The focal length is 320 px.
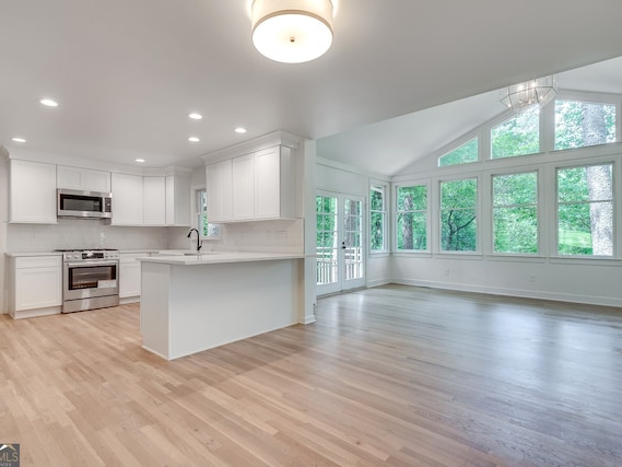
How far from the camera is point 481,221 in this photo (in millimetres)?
6908

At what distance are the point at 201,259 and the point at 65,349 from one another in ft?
5.69

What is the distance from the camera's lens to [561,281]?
6013 millimetres

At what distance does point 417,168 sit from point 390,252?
2.10m

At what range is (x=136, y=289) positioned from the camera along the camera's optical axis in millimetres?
5571

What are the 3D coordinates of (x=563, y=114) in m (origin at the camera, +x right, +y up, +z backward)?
(4.60, 2.17, -6.09)

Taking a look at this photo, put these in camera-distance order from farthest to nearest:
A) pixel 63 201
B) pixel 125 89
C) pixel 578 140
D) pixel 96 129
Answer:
pixel 578 140
pixel 63 201
pixel 96 129
pixel 125 89

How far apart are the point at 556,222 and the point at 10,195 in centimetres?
901

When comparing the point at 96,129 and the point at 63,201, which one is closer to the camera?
the point at 96,129

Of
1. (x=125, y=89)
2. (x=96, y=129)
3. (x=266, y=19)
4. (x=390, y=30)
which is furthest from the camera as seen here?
(x=96, y=129)

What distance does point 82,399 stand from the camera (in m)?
2.24

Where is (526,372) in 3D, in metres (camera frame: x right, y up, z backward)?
(1.84, -1.19, -2.85)

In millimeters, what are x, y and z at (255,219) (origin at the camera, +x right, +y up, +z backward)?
(-771, 195, -4428)

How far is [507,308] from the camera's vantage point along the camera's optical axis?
532 centimetres

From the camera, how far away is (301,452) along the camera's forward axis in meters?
1.75

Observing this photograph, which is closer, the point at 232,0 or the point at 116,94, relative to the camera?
the point at 232,0

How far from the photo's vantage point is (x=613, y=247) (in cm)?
560

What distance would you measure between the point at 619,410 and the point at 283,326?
3096 millimetres

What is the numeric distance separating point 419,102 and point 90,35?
2.79 metres

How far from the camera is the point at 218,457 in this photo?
1.68 metres

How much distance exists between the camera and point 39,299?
179 inches

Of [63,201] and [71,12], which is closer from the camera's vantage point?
[71,12]

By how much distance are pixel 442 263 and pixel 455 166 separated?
2.15m
